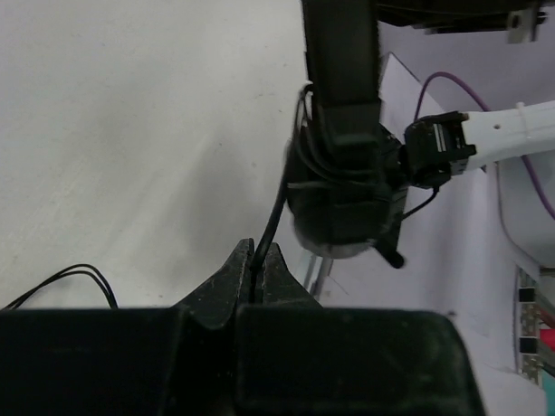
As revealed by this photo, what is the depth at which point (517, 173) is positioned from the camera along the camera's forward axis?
31.33 inches

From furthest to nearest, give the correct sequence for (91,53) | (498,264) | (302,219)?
1. (498,264)
2. (91,53)
3. (302,219)

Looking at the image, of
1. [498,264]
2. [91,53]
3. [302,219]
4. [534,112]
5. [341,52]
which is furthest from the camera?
[498,264]

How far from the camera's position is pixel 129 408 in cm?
2.9

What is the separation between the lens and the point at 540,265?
2.772 ft

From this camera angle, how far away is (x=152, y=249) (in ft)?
1.117

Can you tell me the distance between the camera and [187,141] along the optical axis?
39.4 centimetres

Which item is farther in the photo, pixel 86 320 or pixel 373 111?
pixel 373 111

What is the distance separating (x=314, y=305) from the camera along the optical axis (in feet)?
0.271

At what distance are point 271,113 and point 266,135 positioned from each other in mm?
36

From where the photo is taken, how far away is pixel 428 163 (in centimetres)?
44.1

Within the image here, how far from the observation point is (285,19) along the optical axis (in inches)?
21.60

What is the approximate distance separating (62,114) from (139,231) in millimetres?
129

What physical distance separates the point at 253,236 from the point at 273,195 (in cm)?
6.2

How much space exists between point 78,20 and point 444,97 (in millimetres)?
678

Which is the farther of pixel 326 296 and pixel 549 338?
pixel 549 338

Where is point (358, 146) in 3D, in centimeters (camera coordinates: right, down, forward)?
(4.3, -3.2, 18.8)

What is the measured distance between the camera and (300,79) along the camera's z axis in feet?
1.742

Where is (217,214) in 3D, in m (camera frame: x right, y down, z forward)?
(-0.066, 0.007, 0.391)

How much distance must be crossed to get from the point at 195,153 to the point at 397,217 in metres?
0.348

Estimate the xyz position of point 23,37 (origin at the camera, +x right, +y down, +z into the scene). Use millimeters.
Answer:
(-236, -158, 324)

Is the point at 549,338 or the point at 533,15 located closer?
the point at 533,15

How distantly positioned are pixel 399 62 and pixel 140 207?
59.9 cm
